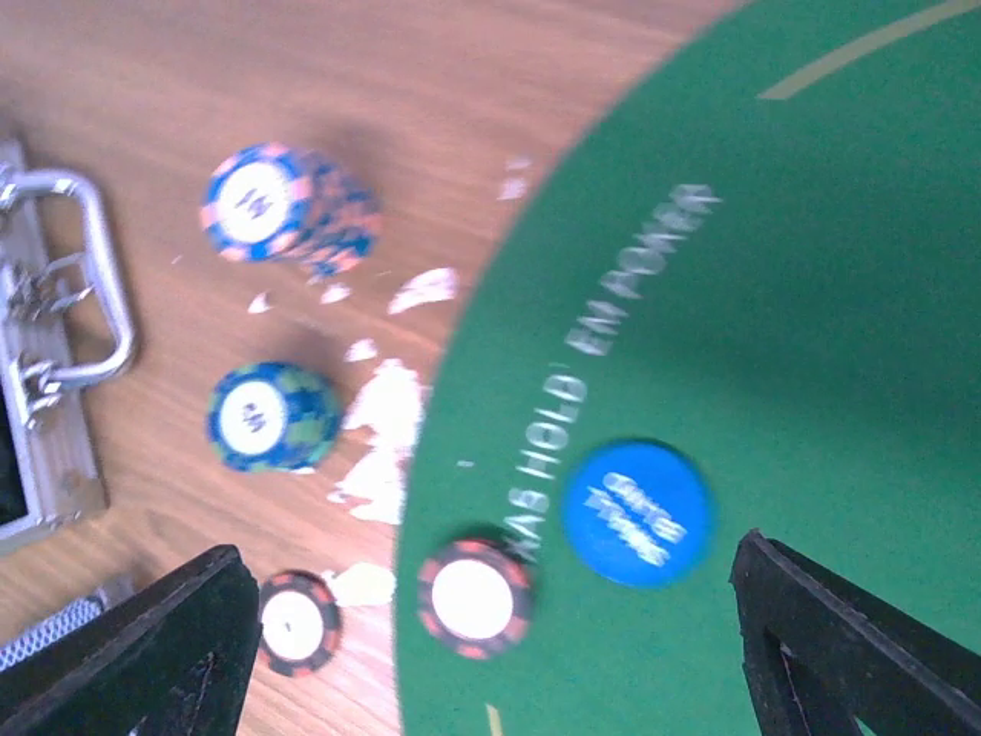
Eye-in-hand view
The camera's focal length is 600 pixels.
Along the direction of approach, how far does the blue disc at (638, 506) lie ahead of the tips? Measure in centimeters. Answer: The blue disc at (638, 506) is 9.1 centimeters ahead.
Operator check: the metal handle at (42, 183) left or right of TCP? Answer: Left.
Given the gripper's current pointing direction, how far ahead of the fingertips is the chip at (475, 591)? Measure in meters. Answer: Roughly 0.082 meters.
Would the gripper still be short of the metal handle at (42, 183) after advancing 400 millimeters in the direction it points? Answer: no
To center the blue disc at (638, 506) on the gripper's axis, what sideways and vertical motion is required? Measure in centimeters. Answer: It's 4.9 centimeters right and 5.9 centimeters down in the gripper's frame.
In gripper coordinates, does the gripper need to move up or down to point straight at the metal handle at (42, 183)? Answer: You'd move up.
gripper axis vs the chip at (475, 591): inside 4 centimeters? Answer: no
